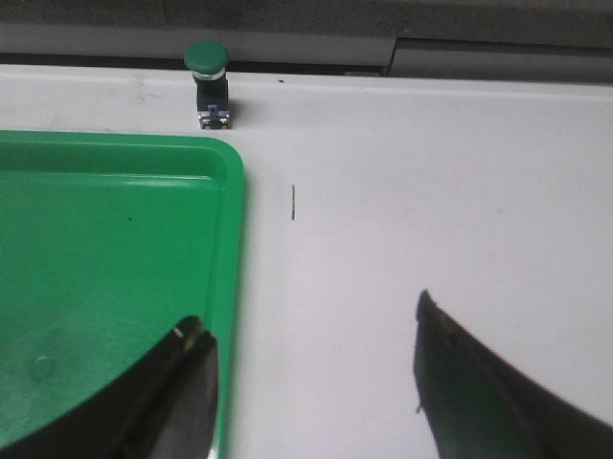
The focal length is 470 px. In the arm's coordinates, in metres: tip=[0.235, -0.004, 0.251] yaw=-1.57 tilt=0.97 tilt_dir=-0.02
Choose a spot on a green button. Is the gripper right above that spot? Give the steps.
Green button: pixel (208, 82)
Going straight down, the gripper lands: below the picture
Error right in the picture ≈ -0.083 m
Error up in the picture ≈ 0.295 m
Picture right, in the arm's axes = (cos(yaw), sin(yaw)) = (cos(-1.57), sin(-1.57)) = (0.001, -1.000)
Picture up, in the arm's axes = (-sin(yaw), cos(yaw)) = (1.000, 0.001)
Move = error right × picture right + error up × picture up = -0.083 × (0.001, -1.000) + 0.295 × (1.000, 0.001) = (0.295, 0.083) m
Target = tip + move = (0.235, -0.004) + (0.295, 0.083) = (0.530, 0.079) m
Distance to move = √(0.295² + 0.083²) = 0.306 m
Lined up (within 0.02 m)? 0.306 ≥ 0.02, so no
